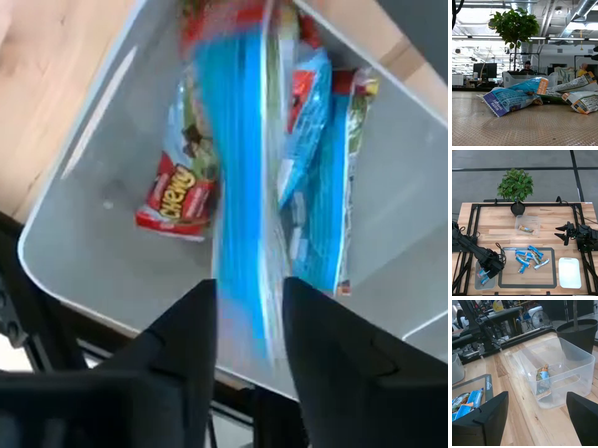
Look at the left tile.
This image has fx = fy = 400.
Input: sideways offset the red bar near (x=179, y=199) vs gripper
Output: I'd say 2.9 cm left.
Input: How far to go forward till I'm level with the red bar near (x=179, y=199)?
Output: Roughly 10.4 cm ahead of the tips.
